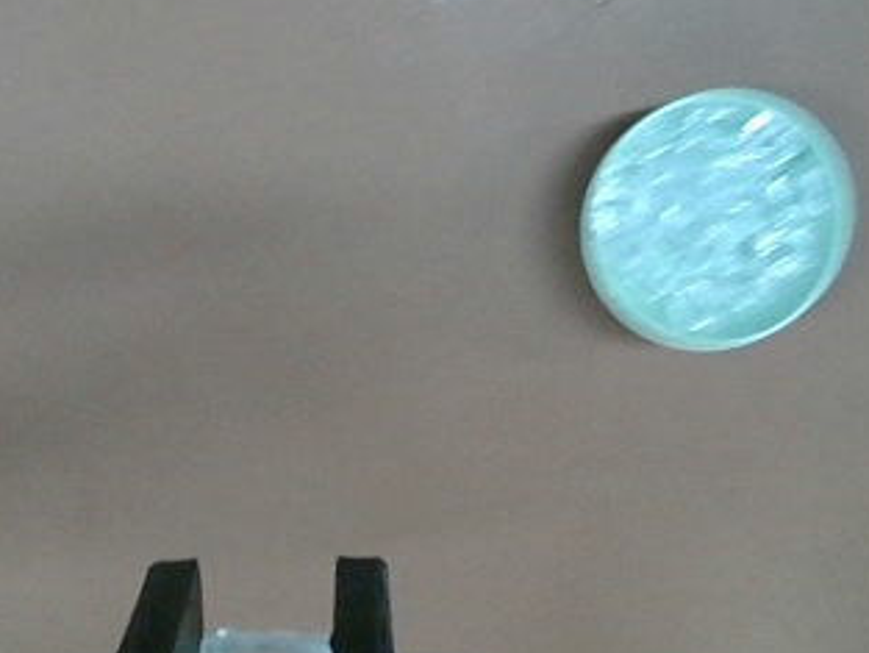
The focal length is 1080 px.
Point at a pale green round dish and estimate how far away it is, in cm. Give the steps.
Location: (714, 229)
Edges: (581, 219), (853, 219)
Size in the image = 853 - 581 = 272 px
True size ≈ 13.9 cm
Distance from the camera = focal length · true size / size in the image = 1080 · 13.9 / 272 = 55.2 cm
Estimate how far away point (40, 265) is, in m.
0.625
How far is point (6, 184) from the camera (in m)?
0.617
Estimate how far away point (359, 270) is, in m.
0.619
